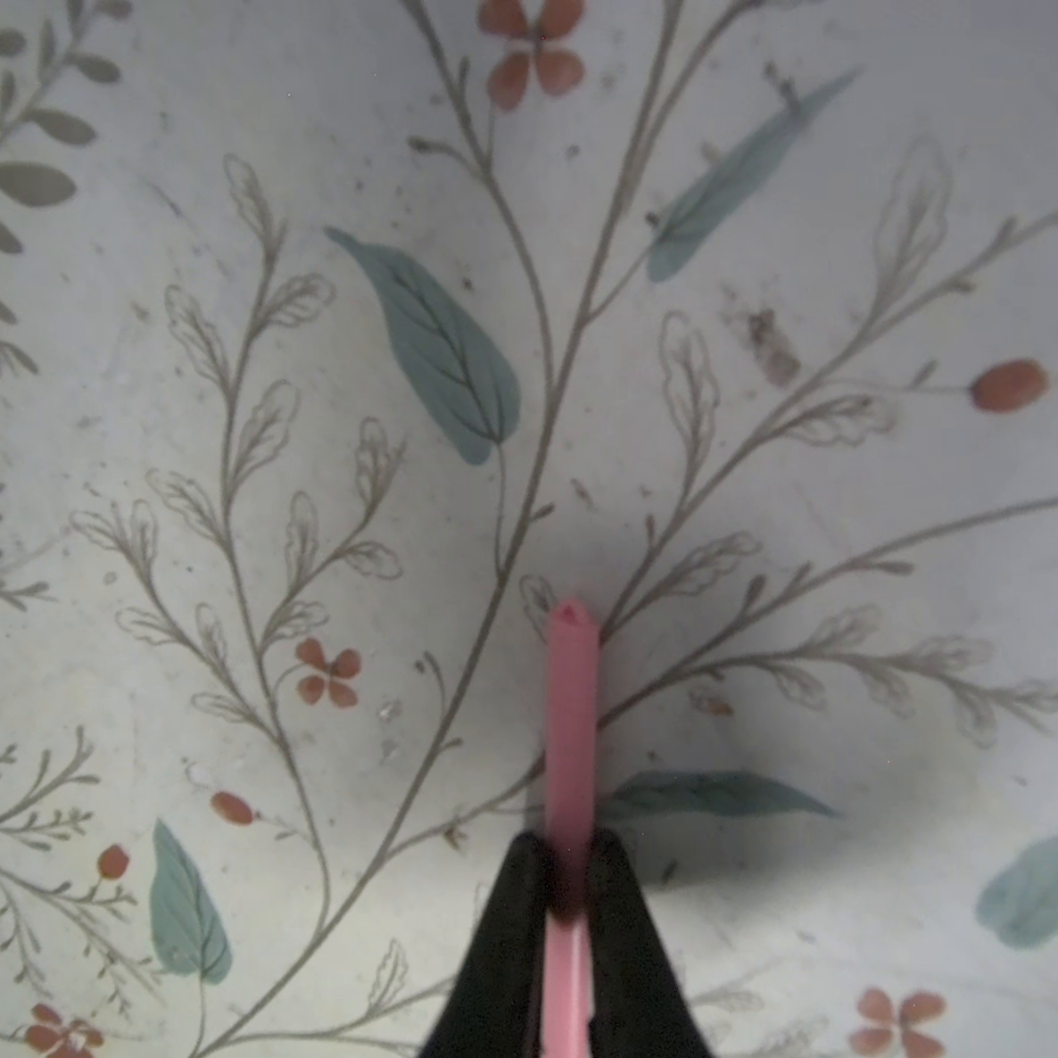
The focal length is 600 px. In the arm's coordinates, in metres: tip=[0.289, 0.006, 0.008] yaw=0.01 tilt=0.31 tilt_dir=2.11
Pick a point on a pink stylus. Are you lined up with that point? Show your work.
Pink stylus: pixel (568, 723)
Spot straight below the gripper: (578, 861)
Gap right in the picture: about -0.002 m
Gap up in the picture: about 0.025 m
Picture right, in the arm's axes = (cos(yaw), sin(yaw)) = (cos(0.01), sin(0.01)) = (1.000, 0.010)
Picture up, in the arm's axes = (-sin(yaw), cos(yaw)) = (-0.010, 1.000)
Move = gap right * picture right + gap up * picture up = -0.002 * (1.000, 0.010) + 0.025 * (-0.010, 1.000) = (-0.002, 0.025) m
New position = tip + move = (0.289, 0.006) + (-0.002, 0.025) = (0.287, 0.031) m
Distance to move = sqrt((-0.002)^2 + 0.025^2) = 0.025 m
Lined up (within 0.02 m)? 0.025 >= 0.02, so no
